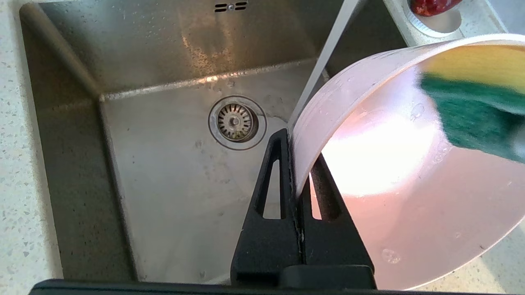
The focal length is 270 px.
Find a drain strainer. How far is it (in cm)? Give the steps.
Position in the image: (238, 119)
Edges: (208, 122), (265, 122)
Size in the image = 265 − 208 = 57 px
True size ≈ 11.5 cm
Depth = focal length × true size / size in the image = 270 × 11.5 / 57 = 54.5 cm
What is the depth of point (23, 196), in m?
0.223
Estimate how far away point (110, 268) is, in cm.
33.4
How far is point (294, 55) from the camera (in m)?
0.575
